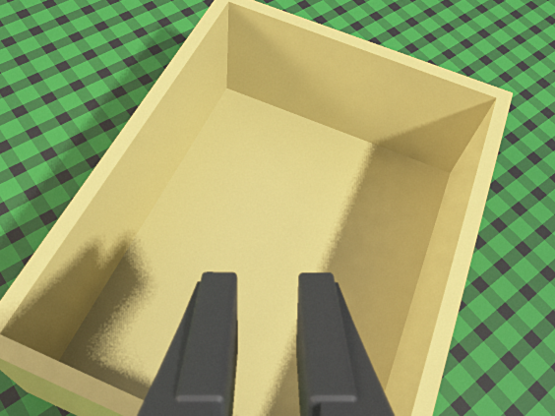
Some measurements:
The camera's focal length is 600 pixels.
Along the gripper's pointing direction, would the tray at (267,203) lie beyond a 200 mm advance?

No.

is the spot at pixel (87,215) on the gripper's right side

No.

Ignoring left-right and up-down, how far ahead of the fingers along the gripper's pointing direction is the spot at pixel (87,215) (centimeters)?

That'd be 5.7 cm.

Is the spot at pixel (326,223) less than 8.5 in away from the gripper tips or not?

Yes.

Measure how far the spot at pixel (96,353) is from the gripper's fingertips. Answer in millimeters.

Looks like 100 mm.

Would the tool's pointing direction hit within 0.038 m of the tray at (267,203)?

Yes.

